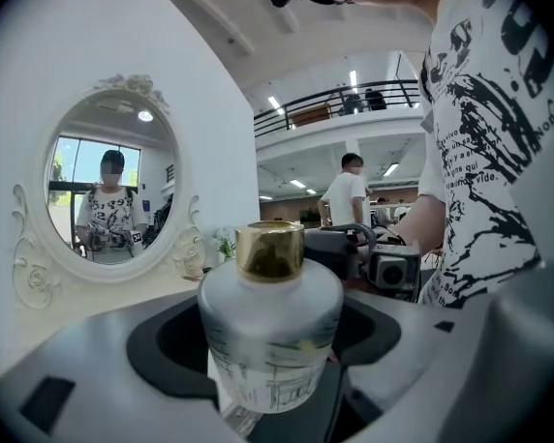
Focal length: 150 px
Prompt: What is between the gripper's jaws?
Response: A pale bottle with a shiny gold cap is between the jaws.

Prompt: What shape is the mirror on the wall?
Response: Oval

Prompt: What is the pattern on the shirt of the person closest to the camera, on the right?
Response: The white shirt has black splatter-like marks and printed lettering on it.

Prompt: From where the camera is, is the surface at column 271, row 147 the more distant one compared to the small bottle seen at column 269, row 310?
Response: yes

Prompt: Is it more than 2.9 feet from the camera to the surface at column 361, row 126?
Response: yes

